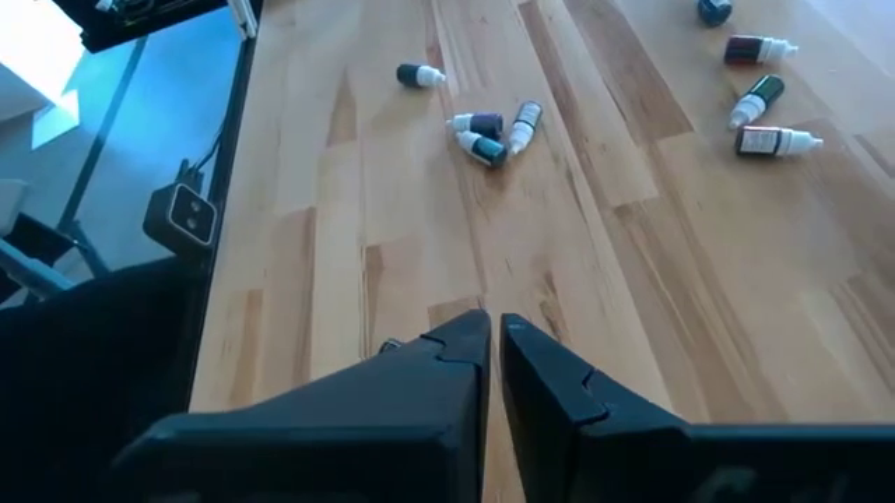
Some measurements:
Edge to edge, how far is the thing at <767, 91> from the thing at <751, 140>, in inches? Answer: 0.5 inches
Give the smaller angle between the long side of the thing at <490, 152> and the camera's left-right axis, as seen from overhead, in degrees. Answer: 39°
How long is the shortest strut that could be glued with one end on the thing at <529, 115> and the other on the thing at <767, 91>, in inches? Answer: 5.3 inches
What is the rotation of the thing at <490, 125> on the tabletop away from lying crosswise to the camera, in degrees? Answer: 21°
